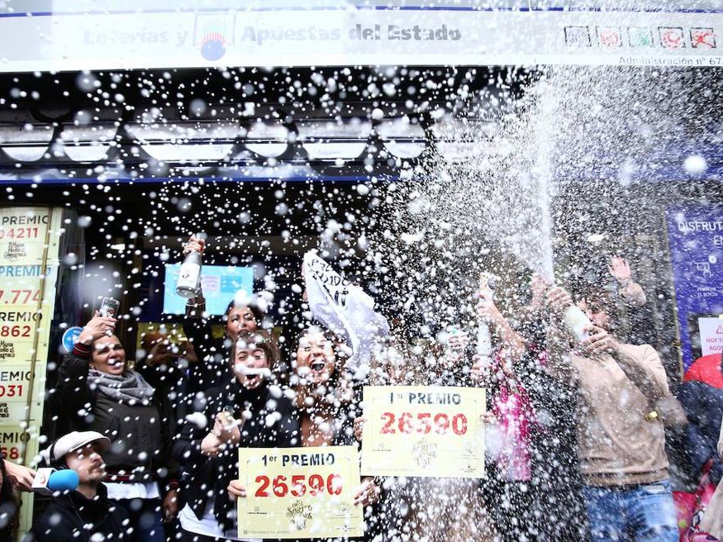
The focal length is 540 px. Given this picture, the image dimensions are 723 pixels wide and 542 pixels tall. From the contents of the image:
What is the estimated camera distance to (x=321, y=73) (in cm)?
445

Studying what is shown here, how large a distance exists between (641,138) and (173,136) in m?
3.97

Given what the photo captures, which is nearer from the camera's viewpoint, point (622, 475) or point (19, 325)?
point (622, 475)

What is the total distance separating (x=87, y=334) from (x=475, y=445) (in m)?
2.54

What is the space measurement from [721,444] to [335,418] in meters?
2.43

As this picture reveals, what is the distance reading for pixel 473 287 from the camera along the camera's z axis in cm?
406

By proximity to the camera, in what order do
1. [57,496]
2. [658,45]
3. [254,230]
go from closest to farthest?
[57,496], [658,45], [254,230]

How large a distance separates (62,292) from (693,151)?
544cm

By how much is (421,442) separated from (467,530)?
530 millimetres

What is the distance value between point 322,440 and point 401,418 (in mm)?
486

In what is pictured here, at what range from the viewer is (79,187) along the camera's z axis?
464 centimetres

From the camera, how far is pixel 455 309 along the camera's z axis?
4.01 metres

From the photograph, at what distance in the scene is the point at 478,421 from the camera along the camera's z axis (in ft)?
10.6

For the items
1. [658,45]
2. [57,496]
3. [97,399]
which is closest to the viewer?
[57,496]

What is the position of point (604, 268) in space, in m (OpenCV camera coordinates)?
(1.97, -0.03, 4.31)

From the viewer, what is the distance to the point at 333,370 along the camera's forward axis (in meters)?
3.42

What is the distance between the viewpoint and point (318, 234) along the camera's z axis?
5191 millimetres

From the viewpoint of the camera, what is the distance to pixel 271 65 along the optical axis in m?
4.28

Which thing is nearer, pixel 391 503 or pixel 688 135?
pixel 391 503

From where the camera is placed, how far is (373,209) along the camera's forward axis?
15.7ft

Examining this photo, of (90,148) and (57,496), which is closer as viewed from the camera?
(57,496)

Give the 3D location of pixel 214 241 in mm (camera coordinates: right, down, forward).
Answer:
(-1385, -284, 5213)

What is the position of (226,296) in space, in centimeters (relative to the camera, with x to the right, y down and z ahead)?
(-116, 21, 478)
